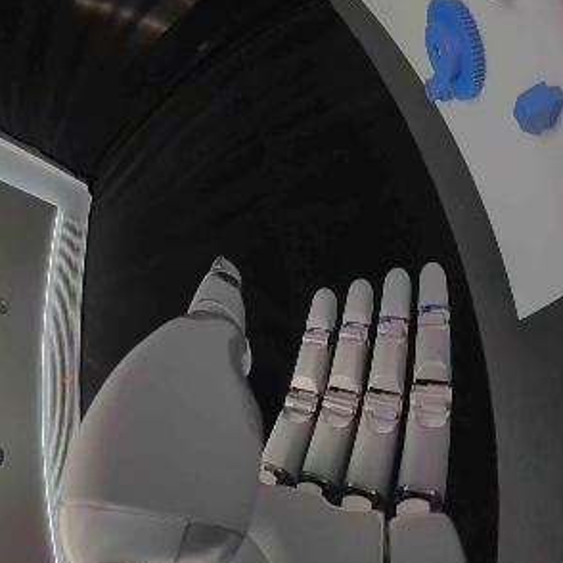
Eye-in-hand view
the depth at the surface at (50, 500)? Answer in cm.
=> 74.6
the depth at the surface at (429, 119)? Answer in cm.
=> 25.2
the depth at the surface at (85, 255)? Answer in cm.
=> 130.9
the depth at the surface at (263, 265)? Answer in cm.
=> 69.9
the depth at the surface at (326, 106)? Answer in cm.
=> 72.0
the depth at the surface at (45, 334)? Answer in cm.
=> 100.2
